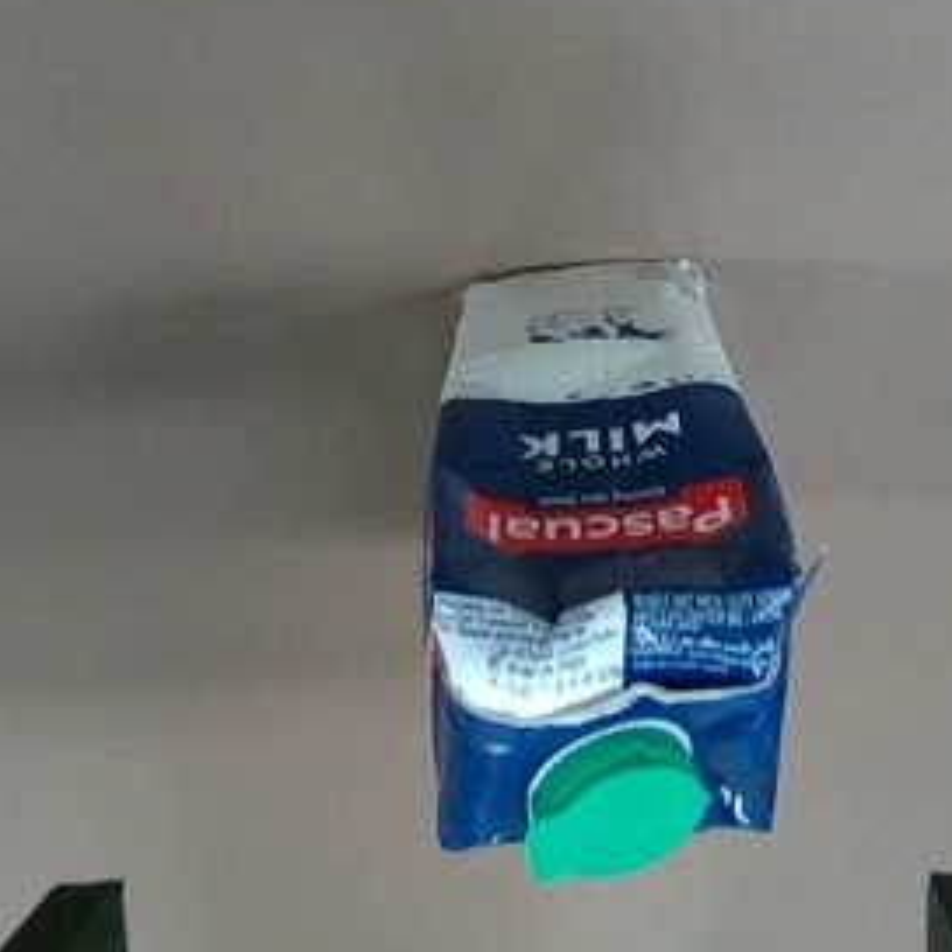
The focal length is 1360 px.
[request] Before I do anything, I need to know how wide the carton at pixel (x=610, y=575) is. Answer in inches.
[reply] 2.8 inches
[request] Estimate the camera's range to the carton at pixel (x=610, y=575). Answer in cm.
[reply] 24.7 centimetres
